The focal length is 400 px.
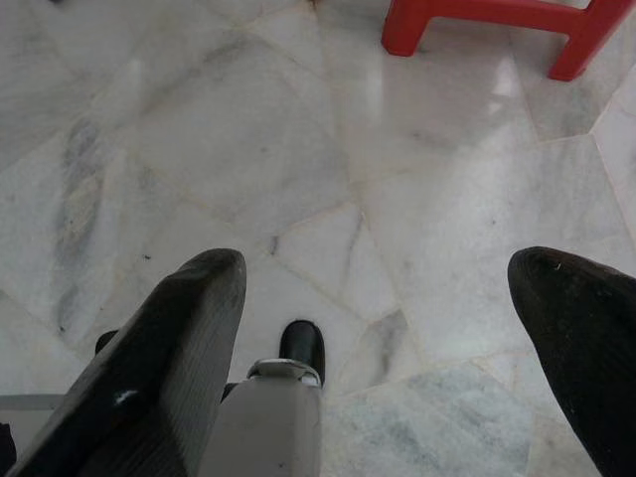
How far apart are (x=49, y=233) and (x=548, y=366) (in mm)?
796

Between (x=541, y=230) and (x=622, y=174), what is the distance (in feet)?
0.557

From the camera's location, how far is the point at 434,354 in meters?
0.629

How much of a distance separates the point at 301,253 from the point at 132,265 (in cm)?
29.1

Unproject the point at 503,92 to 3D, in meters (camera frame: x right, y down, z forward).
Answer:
(0.329, -0.246, 0.709)

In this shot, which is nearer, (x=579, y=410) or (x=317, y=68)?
(x=579, y=410)

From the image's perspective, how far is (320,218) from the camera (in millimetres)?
664

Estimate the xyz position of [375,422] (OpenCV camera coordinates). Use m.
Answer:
(0.091, 0.295, 0.623)

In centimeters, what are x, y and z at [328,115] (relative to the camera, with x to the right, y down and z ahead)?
(2.0, -20.3, 70.2)

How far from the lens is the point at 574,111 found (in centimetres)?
70.1

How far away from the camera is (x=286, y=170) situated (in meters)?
0.693

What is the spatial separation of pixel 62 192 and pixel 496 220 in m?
0.745

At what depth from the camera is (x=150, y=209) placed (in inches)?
27.43

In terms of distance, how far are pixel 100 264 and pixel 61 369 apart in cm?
18.7

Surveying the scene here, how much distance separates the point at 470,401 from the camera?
620 millimetres

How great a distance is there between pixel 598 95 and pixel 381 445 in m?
0.695

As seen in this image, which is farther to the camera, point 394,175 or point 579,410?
point 394,175

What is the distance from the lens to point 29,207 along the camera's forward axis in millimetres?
700

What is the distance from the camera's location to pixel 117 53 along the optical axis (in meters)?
0.757

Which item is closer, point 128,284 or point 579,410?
point 579,410

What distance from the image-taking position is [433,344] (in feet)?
2.076
